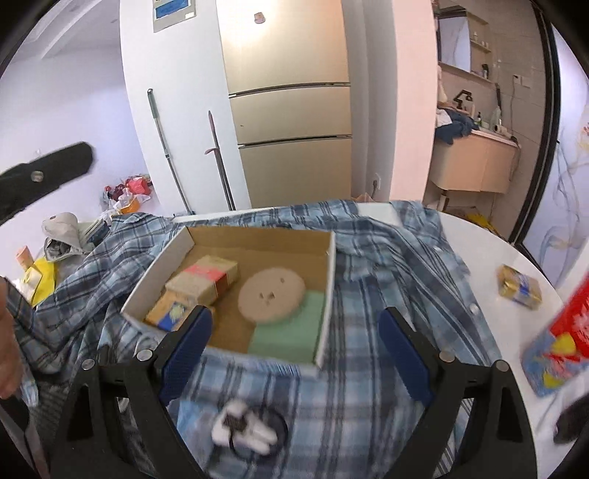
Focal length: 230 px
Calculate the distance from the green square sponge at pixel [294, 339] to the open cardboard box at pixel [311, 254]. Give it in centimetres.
13.7 centimetres.
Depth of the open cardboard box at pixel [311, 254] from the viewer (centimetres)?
32.7 centimetres.
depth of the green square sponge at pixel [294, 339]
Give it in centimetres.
22.1 centimetres.
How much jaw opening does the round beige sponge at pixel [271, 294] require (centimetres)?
8.0 centimetres.
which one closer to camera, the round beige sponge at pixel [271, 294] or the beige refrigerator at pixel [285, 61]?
The round beige sponge.
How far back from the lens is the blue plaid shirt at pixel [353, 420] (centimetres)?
15.6 centimetres.
